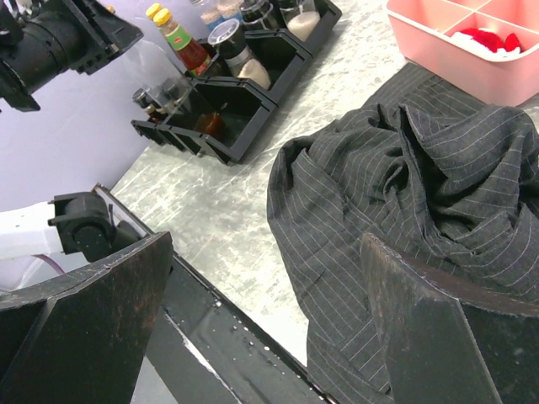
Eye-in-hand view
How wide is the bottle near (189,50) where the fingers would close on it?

I'd say 42 millimetres.

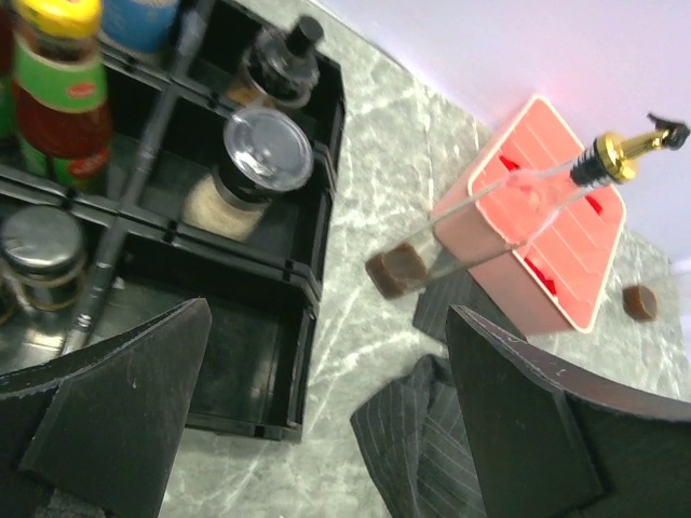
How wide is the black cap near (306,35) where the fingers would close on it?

I'd say 20 millimetres.

